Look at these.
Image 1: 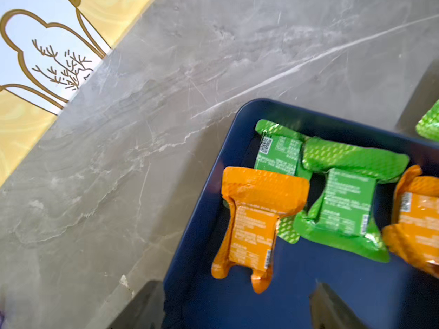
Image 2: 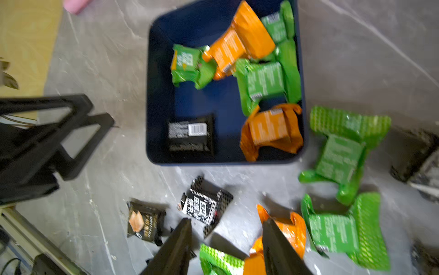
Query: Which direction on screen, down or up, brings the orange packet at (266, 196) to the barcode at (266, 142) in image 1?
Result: up
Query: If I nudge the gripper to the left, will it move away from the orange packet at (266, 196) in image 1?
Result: yes
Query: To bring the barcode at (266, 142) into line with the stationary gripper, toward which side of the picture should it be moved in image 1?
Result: left
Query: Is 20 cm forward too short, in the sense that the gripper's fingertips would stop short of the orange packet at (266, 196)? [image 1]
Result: no
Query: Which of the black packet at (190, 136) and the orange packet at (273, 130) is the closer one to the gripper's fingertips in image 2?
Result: the orange packet
